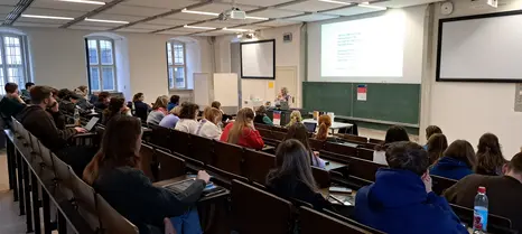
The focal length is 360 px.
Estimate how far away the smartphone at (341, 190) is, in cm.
254.5
